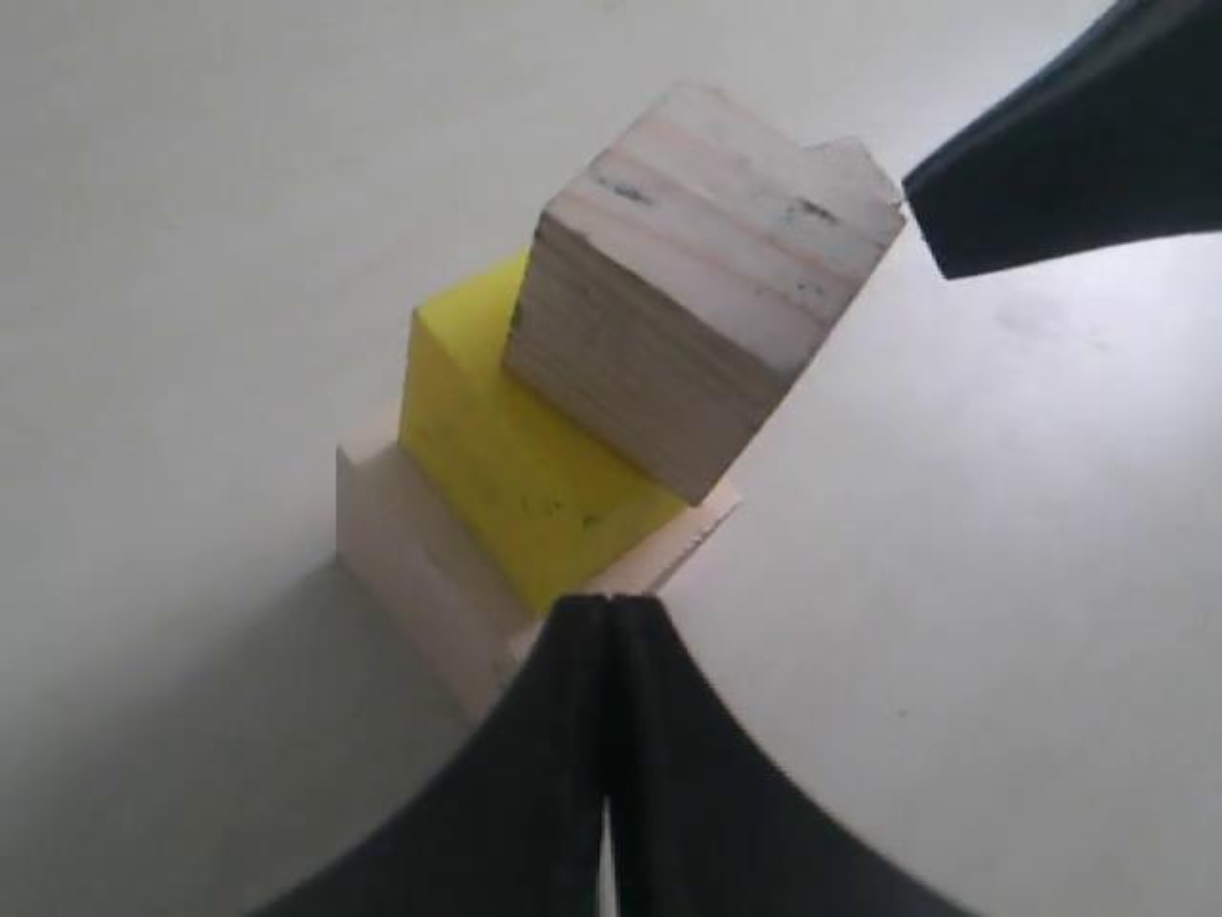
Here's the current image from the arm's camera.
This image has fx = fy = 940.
<question>Tell me how wide the largest cube seen at (701, 258) is. I need it in meters. Roughly is fine. Just the number.</question>
<answer>0.05</answer>
<question>what is distance of the largest cube seen at (701, 258) to the camera
I need it in meters. Roughly is fine. Just the number.</question>
<answer>0.15</answer>
